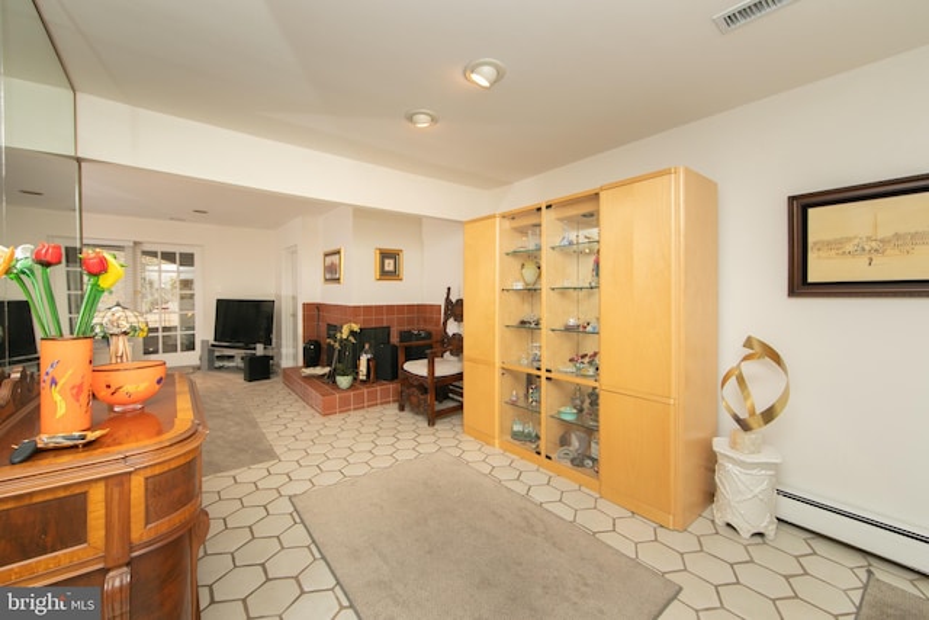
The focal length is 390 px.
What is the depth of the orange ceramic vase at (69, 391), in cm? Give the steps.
Edges: (66, 336), (66, 432)
Real span ~ 26.0 cm
Span in the image = 432 - 336 = 96 px
Depth = focal length * real span / span in the image = 390 * 26.0 / 96 = 105.6 cm
